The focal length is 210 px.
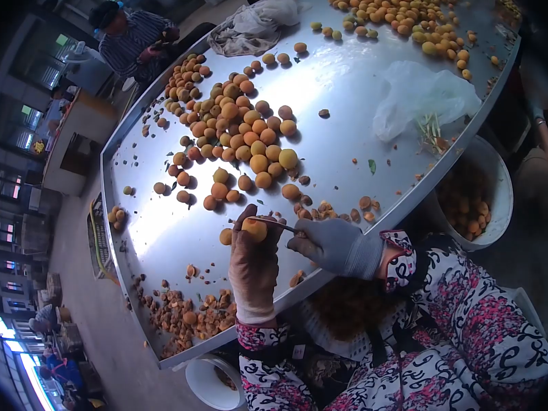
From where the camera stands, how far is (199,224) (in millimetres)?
526

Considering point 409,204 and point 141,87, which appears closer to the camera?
point 409,204

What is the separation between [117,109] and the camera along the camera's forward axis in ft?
6.749

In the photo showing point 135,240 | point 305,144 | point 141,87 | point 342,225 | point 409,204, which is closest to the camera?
point 342,225

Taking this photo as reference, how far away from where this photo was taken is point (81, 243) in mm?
1476

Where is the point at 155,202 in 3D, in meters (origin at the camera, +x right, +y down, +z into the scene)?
(-0.387, -0.012, 0.613)

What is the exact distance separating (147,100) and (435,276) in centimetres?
119.5

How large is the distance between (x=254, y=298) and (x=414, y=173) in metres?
0.386

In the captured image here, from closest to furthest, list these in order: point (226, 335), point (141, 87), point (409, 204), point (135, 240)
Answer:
point (409, 204) → point (226, 335) → point (135, 240) → point (141, 87)

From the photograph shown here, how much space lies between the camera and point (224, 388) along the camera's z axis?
0.600 meters

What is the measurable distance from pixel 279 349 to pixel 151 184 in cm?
64.1

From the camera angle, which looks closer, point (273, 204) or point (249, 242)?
point (249, 242)

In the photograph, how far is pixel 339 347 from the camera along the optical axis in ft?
1.879

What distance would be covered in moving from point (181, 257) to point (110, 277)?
911 mm

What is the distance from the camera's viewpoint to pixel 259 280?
0.286 m

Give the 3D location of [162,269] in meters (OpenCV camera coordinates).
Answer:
(-0.330, 0.190, 0.541)

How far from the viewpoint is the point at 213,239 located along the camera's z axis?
0.497 metres

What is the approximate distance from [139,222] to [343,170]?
0.660 meters

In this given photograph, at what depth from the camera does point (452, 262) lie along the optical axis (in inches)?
7.98

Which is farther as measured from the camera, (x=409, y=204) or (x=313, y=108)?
(x=313, y=108)

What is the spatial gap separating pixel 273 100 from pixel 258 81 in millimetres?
115

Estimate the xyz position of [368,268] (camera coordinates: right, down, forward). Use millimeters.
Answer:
(118, 78, 235)

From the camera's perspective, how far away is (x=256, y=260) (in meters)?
0.285
